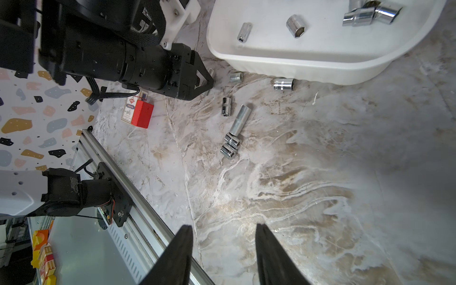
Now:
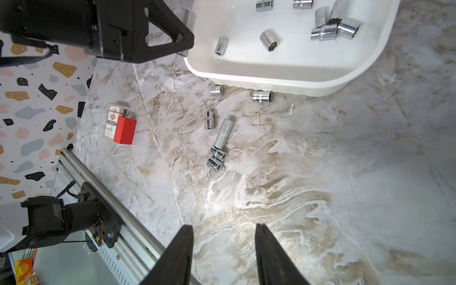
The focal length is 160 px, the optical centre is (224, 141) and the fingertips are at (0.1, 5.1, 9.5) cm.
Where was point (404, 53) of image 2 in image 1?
[453, 40]
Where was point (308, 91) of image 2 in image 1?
[336, 77]
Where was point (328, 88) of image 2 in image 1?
[362, 71]
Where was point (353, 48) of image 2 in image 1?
[391, 33]
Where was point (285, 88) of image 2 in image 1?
[310, 74]
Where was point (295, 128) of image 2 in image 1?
[317, 119]
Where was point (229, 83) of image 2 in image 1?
[250, 69]
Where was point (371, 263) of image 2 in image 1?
[396, 269]
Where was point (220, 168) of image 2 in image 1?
[234, 156]
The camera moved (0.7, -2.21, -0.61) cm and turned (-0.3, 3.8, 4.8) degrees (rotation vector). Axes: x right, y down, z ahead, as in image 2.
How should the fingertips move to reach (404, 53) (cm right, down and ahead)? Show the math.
In image 1: (453, 40)
Lens distortion: small
Corrected for the turn = (453, 40) rotated by (0.3, -3.8, -4.8) degrees = (416, 30)
Disparity in y = 30 − 53 = -23 px
Pixels from centre = 30 − 141 = -111 px
Depth = (focal length × move down − pixels from centre × move ahead) / disparity = (160 × (-2.21) − (-111) × (-0.61)) / (-23) = (-353.6 − 67.71) / (-23) = -421.31 / (-23) = 18.3 cm
Right of the camera ≈ 20.7 cm
Down from the camera ≈ -9.4 cm
From the fingertips = (right, down, depth) − fingertips = (20.7, -9.4, 18.3) − (0.1, 5.1, 9.5) = (20.6, -14.5, 8.8) cm
Would closing now pinch that exact spot? no
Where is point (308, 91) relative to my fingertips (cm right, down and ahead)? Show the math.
In image 1: (336, 77)
Lens distortion: small
Corrected for the turn = (336, 77) rotated by (0.3, -3.8, -4.8) degrees = (316, 70)
Disparity in y = 70 − 91 = -21 px
Pixels from centre = 70 − 141 = -71 px
Depth = (focal length × move down − pixels from centre × move ahead) / disparity = (160 × (-2.21) − (-71) × (-0.61)) / (-21) = (-353.6 − 43.31) / (-21) = -396.91 / (-21) = 18.9 cm
Right of the camera ≈ 9.9 cm
Down from the camera ≈ -5.5 cm
From the fingertips = (right, down, depth) − fingertips = (9.9, -5.5, 18.9) − (0.1, 5.1, 9.5) = (9.8, -10.6, 9.4) cm
Would closing now pinch that exact spot? no
